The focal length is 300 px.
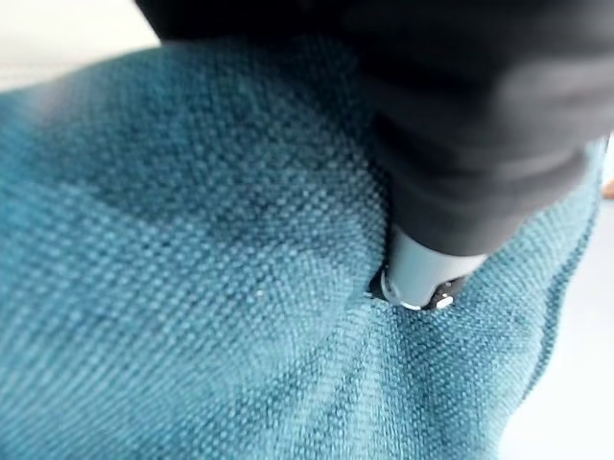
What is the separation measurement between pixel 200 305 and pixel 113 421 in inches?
1.30

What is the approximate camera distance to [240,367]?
7.3 centimetres

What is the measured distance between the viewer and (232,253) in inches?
2.54

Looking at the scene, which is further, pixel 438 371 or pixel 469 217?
pixel 438 371

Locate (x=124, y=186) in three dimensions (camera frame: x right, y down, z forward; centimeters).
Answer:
(-3.7, -1.2, 5.9)

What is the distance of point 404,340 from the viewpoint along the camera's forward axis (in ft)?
0.319

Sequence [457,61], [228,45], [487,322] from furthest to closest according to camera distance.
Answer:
[487,322]
[228,45]
[457,61]

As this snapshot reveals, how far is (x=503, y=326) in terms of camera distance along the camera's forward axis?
0.305 feet

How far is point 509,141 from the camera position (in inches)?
1.87

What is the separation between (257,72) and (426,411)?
4.34 inches

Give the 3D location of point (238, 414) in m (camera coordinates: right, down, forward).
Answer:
(-0.020, 0.044, 0.079)

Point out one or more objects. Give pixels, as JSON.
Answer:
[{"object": "blue weave", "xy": [192, 288]}]

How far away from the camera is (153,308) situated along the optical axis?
61mm

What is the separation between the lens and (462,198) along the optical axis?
0.191 feet

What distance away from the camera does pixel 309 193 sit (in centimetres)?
6.7

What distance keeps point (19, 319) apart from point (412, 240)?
0.081 m

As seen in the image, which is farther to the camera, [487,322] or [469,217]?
[487,322]
